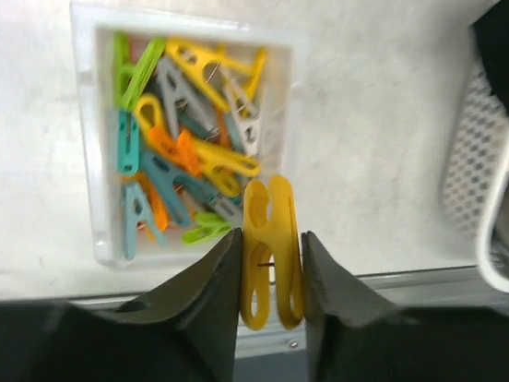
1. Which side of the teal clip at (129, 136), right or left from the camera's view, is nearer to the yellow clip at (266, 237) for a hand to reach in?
right
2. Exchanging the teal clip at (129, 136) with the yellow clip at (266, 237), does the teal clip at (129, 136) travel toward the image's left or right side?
right
